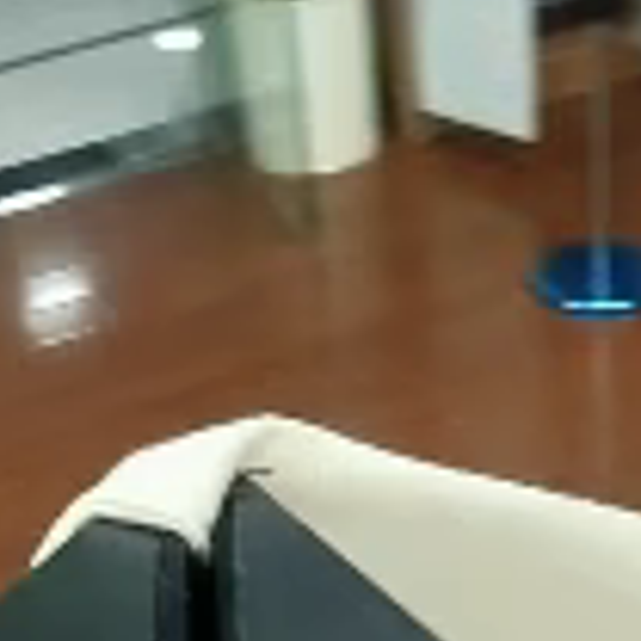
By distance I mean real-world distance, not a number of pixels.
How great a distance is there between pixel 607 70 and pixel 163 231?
104.0 centimetres

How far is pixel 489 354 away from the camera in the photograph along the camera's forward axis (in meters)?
2.461

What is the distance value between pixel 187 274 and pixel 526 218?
0.646 meters

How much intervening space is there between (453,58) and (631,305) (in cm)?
71.4

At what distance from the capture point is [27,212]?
300.7 centimetres

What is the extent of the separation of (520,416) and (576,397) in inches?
3.82

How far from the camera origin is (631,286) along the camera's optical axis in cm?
259.4

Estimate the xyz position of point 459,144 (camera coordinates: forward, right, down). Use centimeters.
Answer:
(309.5, 28.7, -36.5)

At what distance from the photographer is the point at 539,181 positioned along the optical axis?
2929 mm

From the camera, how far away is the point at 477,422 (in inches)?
91.00

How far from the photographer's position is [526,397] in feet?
7.715

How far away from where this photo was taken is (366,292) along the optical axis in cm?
264.8

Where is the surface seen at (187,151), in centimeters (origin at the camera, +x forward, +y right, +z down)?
(314.9, -28.3, -36.2)

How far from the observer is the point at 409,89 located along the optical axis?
10.115 ft

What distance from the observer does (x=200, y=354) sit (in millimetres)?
2534

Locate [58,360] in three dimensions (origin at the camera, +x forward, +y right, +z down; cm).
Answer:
(255.8, -45.5, 7.0)

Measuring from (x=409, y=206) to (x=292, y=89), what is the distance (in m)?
0.330

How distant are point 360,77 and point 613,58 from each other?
0.594 m
